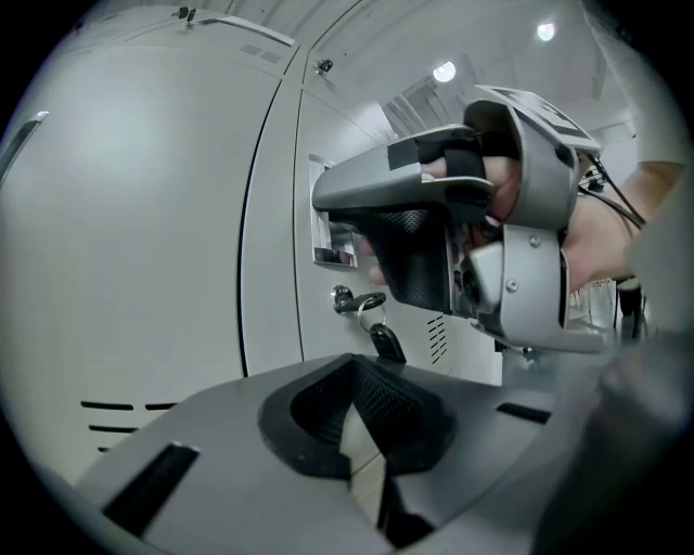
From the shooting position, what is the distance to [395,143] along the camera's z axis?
8.1 cm

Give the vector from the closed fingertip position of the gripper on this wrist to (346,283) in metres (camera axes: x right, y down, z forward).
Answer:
(-0.011, -0.047, 0.014)

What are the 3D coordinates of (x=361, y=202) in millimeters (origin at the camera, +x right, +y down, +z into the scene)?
(8, -49, 103)

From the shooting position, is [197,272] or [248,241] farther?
[248,241]

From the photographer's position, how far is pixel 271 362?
73 mm

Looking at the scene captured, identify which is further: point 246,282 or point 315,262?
point 315,262

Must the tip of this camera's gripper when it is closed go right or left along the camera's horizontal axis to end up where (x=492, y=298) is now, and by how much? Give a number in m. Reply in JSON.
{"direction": "right", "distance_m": 0.069}

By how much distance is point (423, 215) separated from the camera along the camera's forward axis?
107 millimetres

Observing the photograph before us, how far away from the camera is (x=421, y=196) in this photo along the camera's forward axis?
8.8 centimetres

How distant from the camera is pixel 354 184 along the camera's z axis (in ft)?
0.32

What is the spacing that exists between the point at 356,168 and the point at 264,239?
0.07 metres

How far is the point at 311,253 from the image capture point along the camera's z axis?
4.24 inches

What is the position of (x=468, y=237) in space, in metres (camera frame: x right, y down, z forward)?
(0.092, -0.029, 0.109)

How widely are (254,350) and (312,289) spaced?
0.05 meters

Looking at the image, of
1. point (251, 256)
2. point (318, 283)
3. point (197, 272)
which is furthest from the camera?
point (318, 283)

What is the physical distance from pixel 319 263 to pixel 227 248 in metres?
0.06

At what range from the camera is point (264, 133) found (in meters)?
0.10

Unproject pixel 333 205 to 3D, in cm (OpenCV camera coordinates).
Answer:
(-1.2, -5.0, 11.2)

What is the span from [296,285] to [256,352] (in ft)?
0.14

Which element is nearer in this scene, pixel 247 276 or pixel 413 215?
pixel 247 276

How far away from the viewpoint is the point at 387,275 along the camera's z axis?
0.13 meters

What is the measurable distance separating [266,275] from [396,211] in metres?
0.09

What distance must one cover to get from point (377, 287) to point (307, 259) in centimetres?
7.2

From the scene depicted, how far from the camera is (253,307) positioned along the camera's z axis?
0.07m

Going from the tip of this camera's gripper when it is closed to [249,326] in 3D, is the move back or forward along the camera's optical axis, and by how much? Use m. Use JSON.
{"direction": "back", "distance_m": 0.040}

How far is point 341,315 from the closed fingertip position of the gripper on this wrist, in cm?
2.9

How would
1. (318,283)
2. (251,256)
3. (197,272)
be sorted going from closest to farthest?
1. (197,272)
2. (251,256)
3. (318,283)
